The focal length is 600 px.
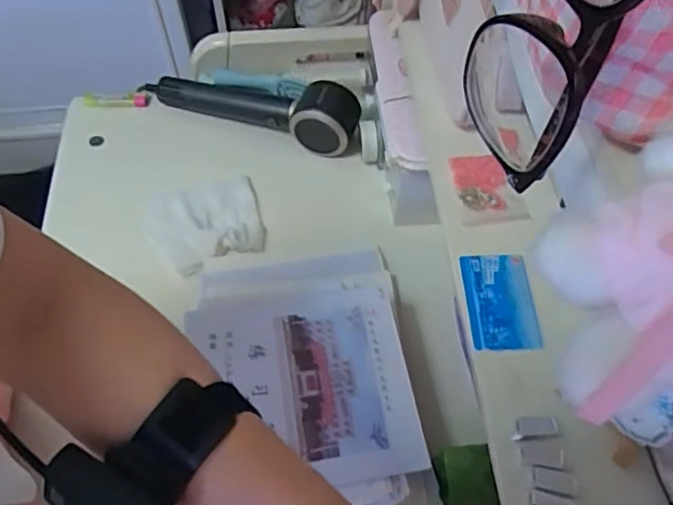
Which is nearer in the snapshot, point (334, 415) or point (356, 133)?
point (334, 415)

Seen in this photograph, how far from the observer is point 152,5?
5.827ft

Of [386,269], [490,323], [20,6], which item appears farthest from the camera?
[20,6]

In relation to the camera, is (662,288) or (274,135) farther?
(274,135)

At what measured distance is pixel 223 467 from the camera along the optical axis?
11.73 inches

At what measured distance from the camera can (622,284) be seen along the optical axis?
0.18m

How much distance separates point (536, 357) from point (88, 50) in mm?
1888

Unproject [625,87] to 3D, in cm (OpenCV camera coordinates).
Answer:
(10.4, -5.9, 21.6)

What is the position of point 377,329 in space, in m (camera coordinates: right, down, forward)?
(0.038, 0.070, 0.554)

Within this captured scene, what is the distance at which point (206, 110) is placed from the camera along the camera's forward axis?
2.557ft

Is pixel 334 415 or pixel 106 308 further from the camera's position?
pixel 334 415

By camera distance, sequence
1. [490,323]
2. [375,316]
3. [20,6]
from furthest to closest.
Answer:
[20,6]
[375,316]
[490,323]

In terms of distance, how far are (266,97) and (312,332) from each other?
35.5 centimetres

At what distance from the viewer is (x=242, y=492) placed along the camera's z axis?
0.30 metres

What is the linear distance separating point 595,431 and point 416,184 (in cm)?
34.9

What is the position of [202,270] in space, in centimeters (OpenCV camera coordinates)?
(-14.7, 1.9, 66.1)

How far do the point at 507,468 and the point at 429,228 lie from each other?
12.96 inches

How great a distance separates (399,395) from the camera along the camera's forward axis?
52.4 cm

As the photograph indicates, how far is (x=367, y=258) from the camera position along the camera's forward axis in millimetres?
669

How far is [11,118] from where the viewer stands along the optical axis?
1516 mm

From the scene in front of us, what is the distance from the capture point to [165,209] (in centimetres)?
71.0

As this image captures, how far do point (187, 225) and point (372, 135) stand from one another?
0.24 m

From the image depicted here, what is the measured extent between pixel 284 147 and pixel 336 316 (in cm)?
29.0
